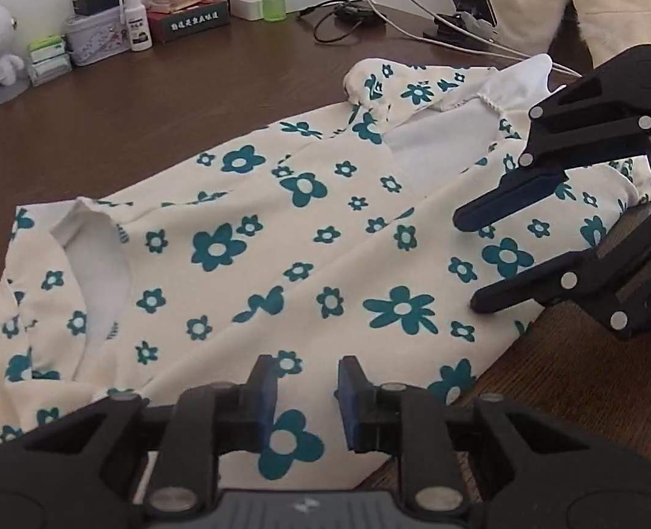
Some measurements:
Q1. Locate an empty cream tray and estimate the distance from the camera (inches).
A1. not in view

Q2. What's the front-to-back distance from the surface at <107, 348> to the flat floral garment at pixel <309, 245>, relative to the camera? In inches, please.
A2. about 2.1 inches

